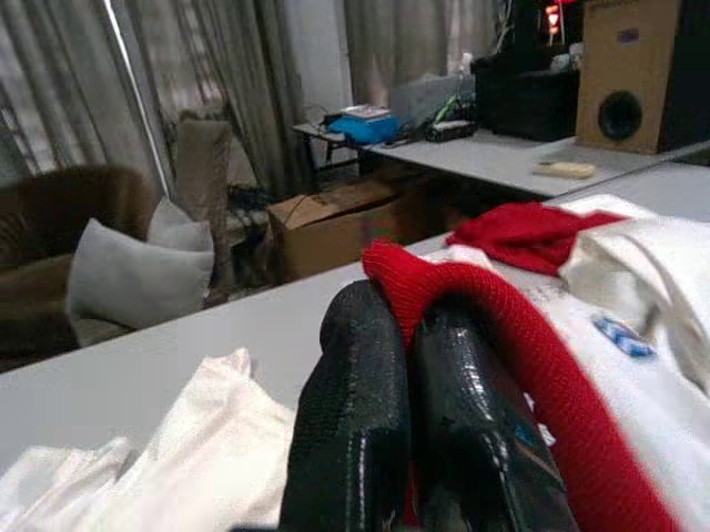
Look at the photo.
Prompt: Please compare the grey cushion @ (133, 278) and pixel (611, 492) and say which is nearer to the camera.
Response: Pixel (611, 492).

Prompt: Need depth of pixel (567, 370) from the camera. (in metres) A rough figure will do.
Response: Approximately 0.08 metres.

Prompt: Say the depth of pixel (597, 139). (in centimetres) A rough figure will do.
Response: Approximately 106 centimetres.

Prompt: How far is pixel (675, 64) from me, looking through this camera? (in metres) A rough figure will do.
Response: Approximately 0.88 metres.

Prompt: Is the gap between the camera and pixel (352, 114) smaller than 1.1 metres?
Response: Nope.

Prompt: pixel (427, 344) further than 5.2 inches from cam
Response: Nope.

